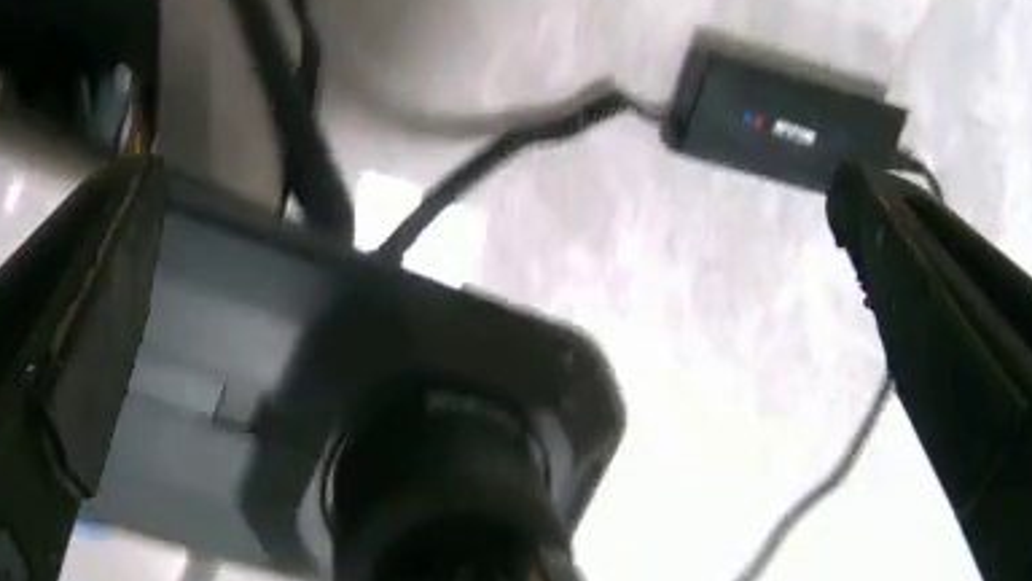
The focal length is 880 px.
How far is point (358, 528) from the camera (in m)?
0.310
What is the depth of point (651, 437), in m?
0.917
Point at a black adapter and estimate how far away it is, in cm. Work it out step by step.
Position in the image: (775, 117)
Edges: (678, 88), (895, 152)
Span in pixels = sqrt((895 - 678)^2 + (152 - 88)^2) = 226 px
True span: about 21.0 cm
Distance = focal length * true span / span in pixels = 880 * 21.0 / 226 = 81.8 cm
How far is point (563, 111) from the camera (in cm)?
81.1
